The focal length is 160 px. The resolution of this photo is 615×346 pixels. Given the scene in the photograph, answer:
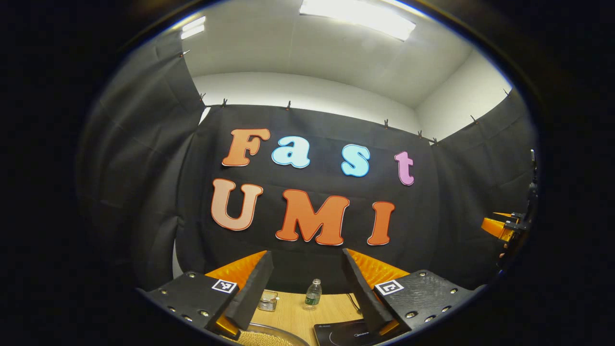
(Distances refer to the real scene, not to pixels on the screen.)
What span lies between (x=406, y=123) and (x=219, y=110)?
281.1 cm

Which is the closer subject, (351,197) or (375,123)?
(351,197)

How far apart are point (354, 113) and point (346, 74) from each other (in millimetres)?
995

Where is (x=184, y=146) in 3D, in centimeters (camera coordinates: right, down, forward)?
(-89.2, -24.3, 84.2)

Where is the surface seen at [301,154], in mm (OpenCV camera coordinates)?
(-30, -147, 933)

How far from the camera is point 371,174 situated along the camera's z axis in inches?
32.37

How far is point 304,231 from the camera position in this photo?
2.490 feet

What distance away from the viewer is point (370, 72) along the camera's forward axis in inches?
79.32

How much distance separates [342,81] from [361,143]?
247.2cm

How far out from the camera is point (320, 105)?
2.370m

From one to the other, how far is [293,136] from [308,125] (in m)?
0.170

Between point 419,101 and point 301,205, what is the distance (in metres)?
3.332

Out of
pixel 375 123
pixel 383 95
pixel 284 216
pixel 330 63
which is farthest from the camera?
pixel 383 95

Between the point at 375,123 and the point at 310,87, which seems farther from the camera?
the point at 310,87

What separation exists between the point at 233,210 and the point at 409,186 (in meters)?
1.015

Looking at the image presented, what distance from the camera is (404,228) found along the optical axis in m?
0.648

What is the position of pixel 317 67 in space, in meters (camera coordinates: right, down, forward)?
(0.208, -2.327, 2.244)

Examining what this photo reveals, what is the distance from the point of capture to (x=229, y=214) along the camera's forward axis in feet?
2.553

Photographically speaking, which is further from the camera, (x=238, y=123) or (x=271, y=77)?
(x=271, y=77)

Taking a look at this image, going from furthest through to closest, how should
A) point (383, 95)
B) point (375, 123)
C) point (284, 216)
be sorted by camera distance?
point (383, 95) > point (375, 123) > point (284, 216)

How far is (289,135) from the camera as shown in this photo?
101.4 centimetres

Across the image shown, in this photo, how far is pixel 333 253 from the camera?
70.6 centimetres

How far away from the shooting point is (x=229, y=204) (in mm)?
797
